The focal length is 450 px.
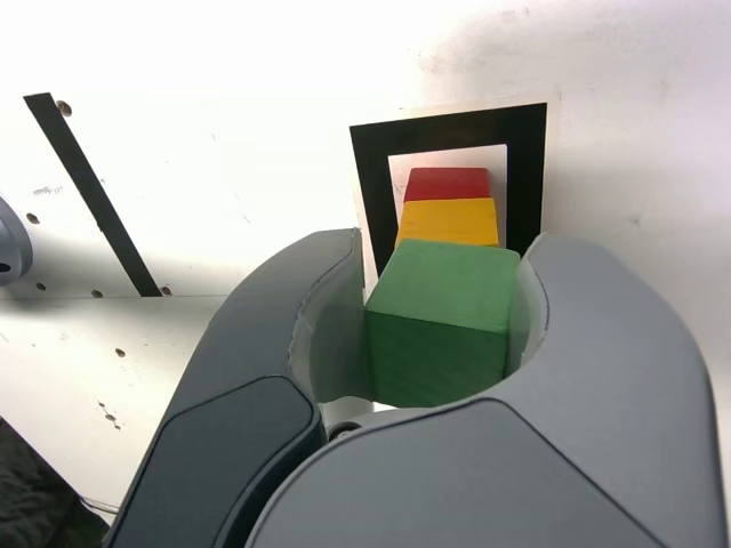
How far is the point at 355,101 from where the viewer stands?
22.6 cm

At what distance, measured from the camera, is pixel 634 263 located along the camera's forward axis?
0.820 feet

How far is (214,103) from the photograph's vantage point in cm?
24.0

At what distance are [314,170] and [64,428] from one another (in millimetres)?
457

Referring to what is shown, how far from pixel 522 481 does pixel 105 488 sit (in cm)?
67.7

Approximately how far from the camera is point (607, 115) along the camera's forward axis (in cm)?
20.8

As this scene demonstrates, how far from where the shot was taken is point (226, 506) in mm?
58

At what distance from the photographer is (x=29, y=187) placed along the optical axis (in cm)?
29.9

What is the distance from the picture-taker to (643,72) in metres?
0.196

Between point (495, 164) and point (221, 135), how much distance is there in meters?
0.152

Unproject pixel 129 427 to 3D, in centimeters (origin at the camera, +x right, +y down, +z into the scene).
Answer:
(-24.6, 16.2, 46.7)

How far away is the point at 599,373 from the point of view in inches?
2.52

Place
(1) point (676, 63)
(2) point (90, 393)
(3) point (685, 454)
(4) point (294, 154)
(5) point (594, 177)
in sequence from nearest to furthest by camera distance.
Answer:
(3) point (685, 454)
(1) point (676, 63)
(5) point (594, 177)
(4) point (294, 154)
(2) point (90, 393)

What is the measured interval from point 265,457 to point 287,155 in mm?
211

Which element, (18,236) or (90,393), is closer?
(18,236)

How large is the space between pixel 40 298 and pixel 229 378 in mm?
381

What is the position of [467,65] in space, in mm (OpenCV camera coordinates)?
(49, -98, 207)

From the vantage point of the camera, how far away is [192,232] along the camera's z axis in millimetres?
295

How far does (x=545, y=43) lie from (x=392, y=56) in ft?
0.225

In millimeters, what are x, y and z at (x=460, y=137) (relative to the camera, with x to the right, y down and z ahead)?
(50, -70, 227)

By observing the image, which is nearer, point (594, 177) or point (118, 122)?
point (594, 177)

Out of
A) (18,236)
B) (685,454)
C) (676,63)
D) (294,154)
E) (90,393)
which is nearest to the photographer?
(685,454)
